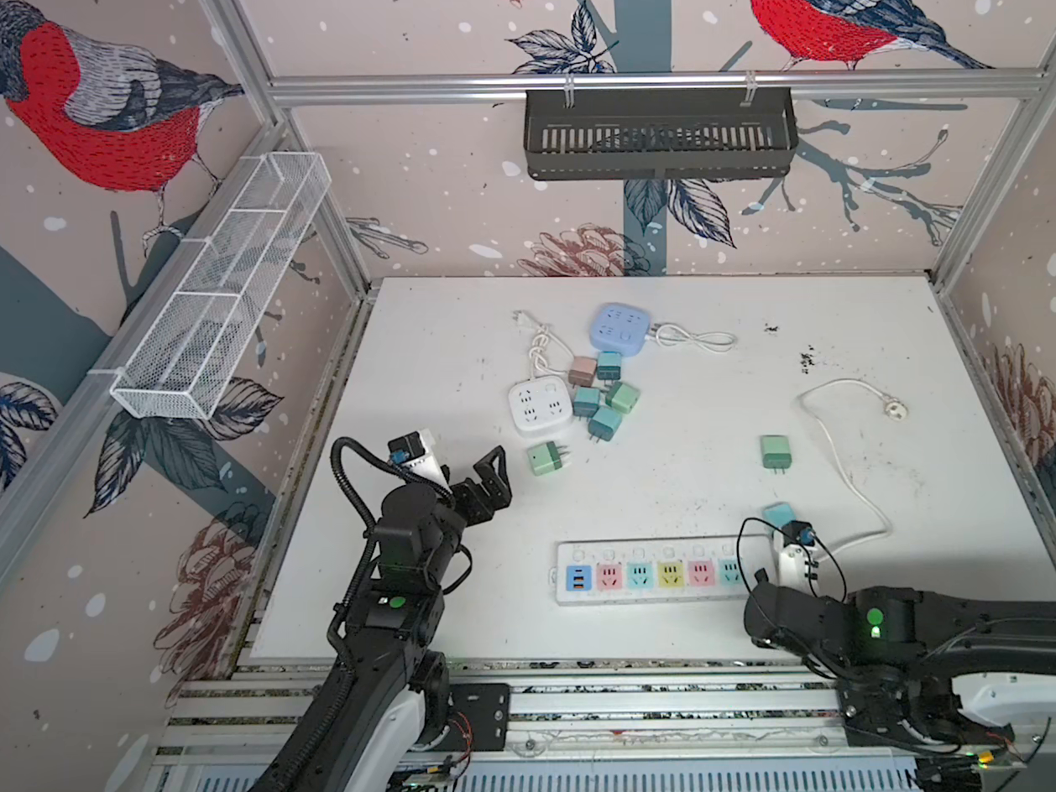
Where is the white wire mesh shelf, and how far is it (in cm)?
(184, 362), 71.9 cm
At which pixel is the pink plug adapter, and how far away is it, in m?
(583, 367), 1.079 m
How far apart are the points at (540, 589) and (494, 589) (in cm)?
6.4
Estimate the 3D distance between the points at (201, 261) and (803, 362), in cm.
93.5
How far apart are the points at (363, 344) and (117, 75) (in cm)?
55.3
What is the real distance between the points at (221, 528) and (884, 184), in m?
1.210
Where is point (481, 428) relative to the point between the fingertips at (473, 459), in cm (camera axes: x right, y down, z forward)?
-2.8, -1.7, 16.8
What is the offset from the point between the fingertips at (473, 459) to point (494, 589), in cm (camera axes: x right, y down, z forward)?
3.0, 18.1, -0.3
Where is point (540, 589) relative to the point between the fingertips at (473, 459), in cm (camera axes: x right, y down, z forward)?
9.4, 17.9, -0.7
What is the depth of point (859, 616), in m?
0.602
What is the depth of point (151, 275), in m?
0.738
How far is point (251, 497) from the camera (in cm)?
92.6
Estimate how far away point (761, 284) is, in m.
1.253
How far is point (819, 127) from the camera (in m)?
1.031
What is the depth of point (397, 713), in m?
0.604
